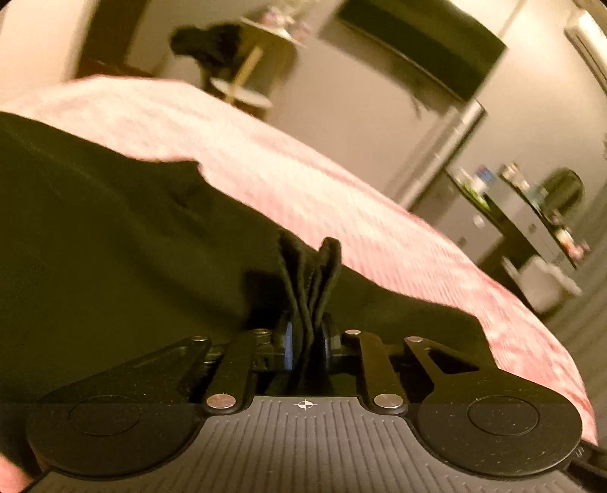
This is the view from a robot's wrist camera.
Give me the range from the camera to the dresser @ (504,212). roughly 1.43 m
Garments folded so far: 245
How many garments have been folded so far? 245 garments
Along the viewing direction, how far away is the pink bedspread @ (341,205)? roughly 0.40 m
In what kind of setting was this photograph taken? The photograph was taken indoors in what appears to be a bedroom.
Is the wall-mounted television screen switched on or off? It appears switched off.
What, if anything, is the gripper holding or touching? The gripper is pinching a fold of dark fabric between its jaws.
